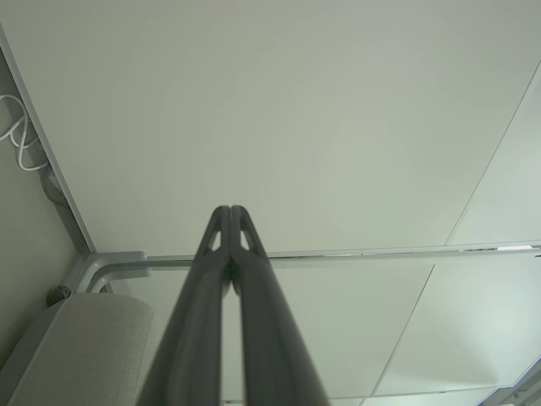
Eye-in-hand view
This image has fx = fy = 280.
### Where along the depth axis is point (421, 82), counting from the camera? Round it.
Approx. 66 cm

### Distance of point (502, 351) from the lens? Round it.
Approx. 142 cm

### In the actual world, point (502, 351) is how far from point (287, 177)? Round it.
Approx. 146 cm

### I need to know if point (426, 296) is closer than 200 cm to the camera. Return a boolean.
True

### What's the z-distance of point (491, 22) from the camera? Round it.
Approx. 61 cm

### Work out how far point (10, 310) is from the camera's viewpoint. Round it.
Approx. 58 cm

